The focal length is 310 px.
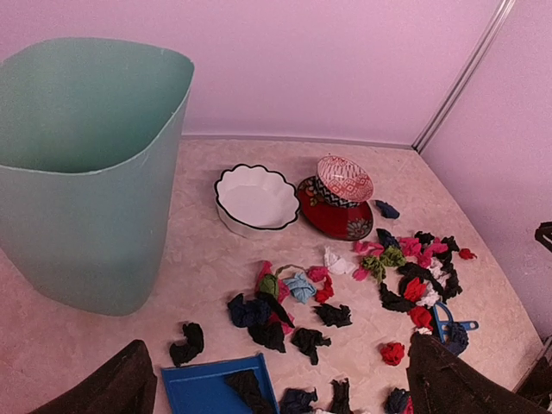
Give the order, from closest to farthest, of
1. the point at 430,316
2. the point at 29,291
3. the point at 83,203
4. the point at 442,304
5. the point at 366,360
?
the point at 83,203 < the point at 29,291 < the point at 366,360 < the point at 430,316 < the point at 442,304

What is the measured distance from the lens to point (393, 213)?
0.612m

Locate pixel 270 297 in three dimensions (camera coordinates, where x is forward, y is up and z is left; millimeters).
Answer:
(387, -118, 9)

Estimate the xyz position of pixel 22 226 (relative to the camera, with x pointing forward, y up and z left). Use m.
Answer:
(0.170, -0.014, 0.187)

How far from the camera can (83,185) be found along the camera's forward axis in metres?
0.148

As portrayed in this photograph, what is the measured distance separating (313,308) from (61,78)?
0.446 m

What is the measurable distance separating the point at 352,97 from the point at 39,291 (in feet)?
2.410

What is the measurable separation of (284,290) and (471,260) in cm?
49.5

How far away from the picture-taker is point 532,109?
573 mm

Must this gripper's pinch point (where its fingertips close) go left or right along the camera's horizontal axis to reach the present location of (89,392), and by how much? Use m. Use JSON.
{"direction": "left", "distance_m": 0.051}

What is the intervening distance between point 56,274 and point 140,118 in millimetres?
195

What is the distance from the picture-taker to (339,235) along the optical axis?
20.50 inches

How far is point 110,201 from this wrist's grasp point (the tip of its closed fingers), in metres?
0.140

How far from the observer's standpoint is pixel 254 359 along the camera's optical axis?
0.349 metres

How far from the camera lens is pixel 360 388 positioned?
1.174 ft

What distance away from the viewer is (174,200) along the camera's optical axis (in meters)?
0.480

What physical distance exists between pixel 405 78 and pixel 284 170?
0.424 metres

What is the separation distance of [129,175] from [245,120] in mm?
509

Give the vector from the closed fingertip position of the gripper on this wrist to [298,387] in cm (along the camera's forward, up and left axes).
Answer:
(24.6, -17.8, -2.7)

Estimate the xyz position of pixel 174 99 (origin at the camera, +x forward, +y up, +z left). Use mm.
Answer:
(289, 111, 105)

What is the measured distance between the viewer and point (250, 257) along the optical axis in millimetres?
454

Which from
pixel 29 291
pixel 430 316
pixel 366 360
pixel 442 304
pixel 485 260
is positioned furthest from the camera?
pixel 485 260

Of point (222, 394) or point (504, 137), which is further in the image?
point (504, 137)

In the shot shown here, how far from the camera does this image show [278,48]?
1.764 feet

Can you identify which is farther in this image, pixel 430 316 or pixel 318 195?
pixel 318 195

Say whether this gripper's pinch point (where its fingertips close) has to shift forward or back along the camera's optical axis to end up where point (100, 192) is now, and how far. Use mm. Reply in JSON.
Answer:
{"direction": "forward", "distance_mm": 65}

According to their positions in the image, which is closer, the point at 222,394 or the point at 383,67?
the point at 222,394
